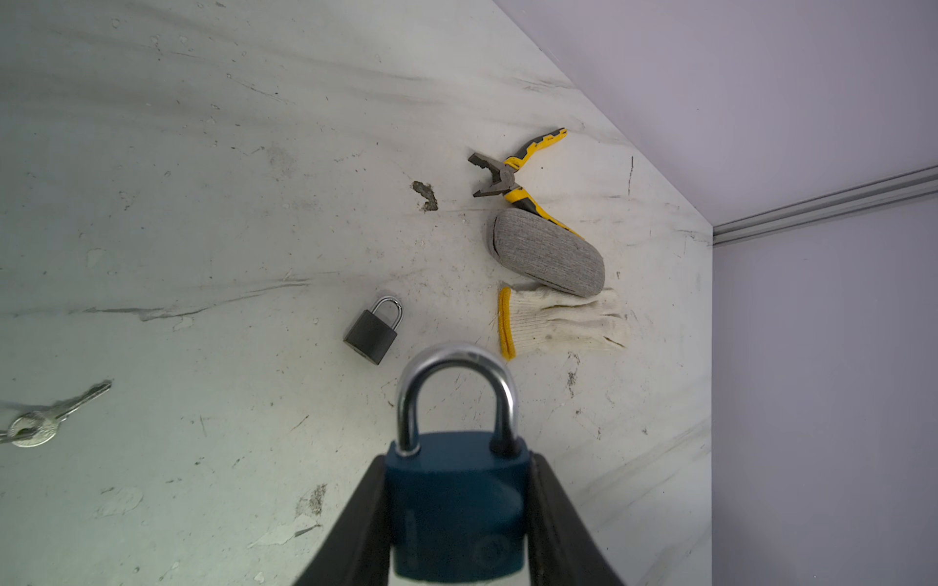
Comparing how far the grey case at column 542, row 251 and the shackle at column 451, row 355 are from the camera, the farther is the grey case.
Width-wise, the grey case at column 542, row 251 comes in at 6.1 cm.
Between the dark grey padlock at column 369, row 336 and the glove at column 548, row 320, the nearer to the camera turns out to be the dark grey padlock.
